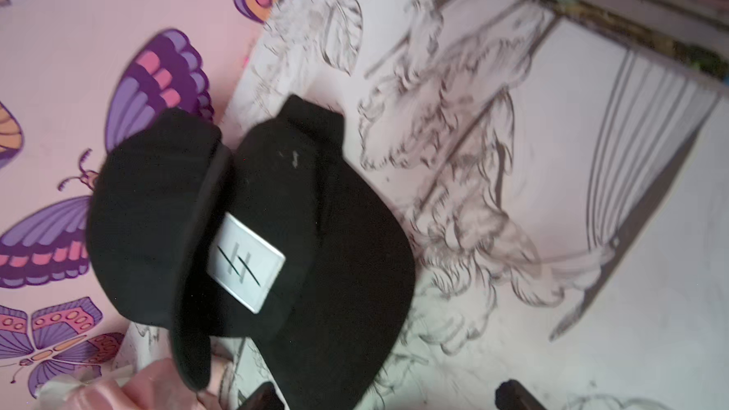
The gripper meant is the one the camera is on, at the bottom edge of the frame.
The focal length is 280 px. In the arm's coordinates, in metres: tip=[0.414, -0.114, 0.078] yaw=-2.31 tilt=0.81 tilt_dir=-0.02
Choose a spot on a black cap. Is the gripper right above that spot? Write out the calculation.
Black cap: at (327, 322)
Going straight down, the gripper lands at: (463, 352)
Offset right in the picture: about -0.080 m
Offset up in the picture: about 0.011 m
Picture right, in the arm's axes = (cos(yaw), sin(yaw)) = (cos(-2.31), sin(-2.31)) = (-0.674, -0.739)
Picture up, in the arm's axes = (-sin(yaw), cos(yaw)) = (0.739, -0.674)
Move = offset right * picture right + offset up * picture up = -0.080 * (-0.674, -0.739) + 0.011 * (0.739, -0.674) = (0.062, 0.052) m
Target = tip + move = (0.414, -0.114) + (0.062, 0.052) = (0.476, -0.062) m
Distance to move = sqrt(0.062^2 + 0.052^2) = 0.081 m
Lined up (within 0.02 m)? 0.081 >= 0.02, so no
